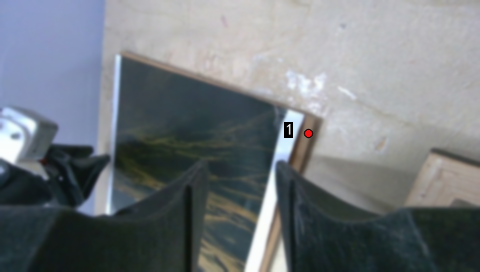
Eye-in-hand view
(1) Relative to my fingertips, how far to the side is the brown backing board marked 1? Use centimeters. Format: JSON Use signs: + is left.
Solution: {"left_cm": -4.3}
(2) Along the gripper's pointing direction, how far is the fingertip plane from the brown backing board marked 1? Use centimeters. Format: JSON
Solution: {"result_cm": 2.0}
